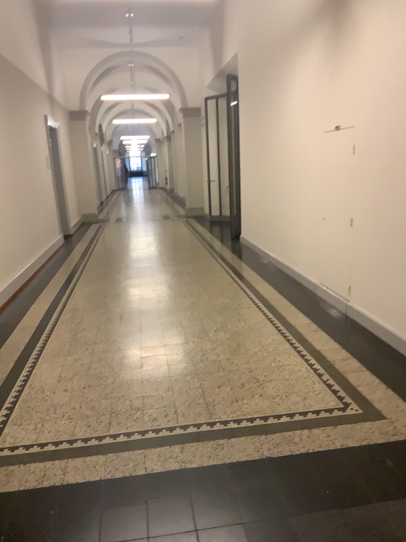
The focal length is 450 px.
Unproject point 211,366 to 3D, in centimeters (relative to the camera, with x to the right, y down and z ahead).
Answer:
(7, 76, 337)

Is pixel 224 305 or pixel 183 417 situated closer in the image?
pixel 183 417

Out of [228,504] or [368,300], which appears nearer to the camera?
[228,504]

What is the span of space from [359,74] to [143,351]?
116 inches

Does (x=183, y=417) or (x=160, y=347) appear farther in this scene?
(x=160, y=347)

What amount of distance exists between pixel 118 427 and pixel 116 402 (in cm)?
30

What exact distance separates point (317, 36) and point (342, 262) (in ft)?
7.62

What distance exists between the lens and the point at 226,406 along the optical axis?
2803 millimetres

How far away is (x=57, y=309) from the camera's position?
15.8 ft

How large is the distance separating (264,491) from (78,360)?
1.99 meters

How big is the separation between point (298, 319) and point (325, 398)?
1.43 m

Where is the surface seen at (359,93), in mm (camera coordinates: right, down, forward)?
(1342, -1464, 3832)

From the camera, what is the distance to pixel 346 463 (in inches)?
87.7

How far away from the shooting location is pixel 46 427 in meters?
2.65

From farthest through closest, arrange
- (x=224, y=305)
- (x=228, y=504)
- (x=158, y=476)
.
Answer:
(x=224, y=305) > (x=158, y=476) > (x=228, y=504)

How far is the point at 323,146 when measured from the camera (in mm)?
4613

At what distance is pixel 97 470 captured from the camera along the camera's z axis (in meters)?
2.25

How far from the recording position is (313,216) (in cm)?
495

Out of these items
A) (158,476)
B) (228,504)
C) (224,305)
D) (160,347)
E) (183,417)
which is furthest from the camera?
(224,305)

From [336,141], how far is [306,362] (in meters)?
2.20

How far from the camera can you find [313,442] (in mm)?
2402

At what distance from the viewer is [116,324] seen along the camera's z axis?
4301mm

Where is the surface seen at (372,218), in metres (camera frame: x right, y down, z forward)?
(1.43, -0.39, 3.77)
